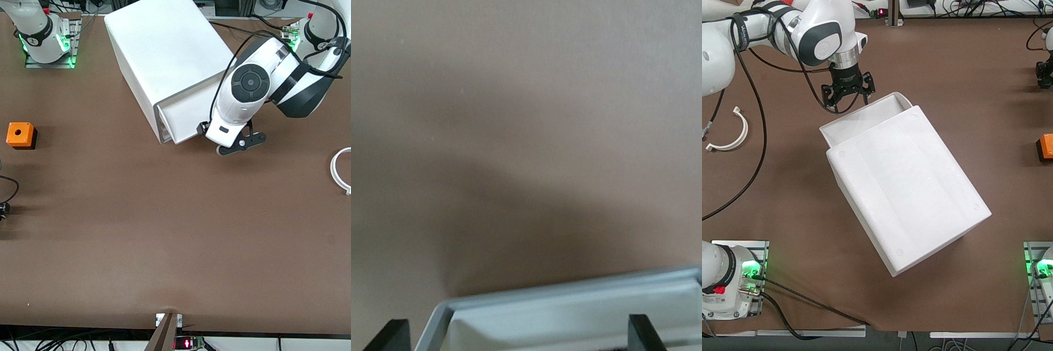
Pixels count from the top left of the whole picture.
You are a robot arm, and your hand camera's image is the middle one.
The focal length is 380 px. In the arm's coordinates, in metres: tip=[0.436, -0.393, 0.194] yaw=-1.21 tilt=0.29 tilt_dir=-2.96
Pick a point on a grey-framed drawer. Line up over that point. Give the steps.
Grey-framed drawer: at (570, 321)
Going straight down, the gripper lands at: (544, 172)
Offset right in the picture ≈ 0.024 m
Offset up in the picture ≈ -0.144 m
Picture right, in the arm's axes = (cos(yaw), sin(yaw)) = (cos(-1.21), sin(-1.21)) = (0.353, -0.936)
Picture up, in the arm's axes = (-sin(yaw), cos(yaw)) = (0.936, 0.353)
Move = offset right · picture right + offset up · picture up = 0.024 · (0.353, -0.936) + (-0.144) · (0.936, 0.353) = (-0.126, -0.073) m
Goal = tip + move = (0.436, -0.393) + (-0.126, -0.073) = (0.310, -0.466) m
Distance to move = √((-0.126)² + (-0.073)²) = 0.146 m
Lined up already (within 0.02 m)? 0.146 ≥ 0.02, so no
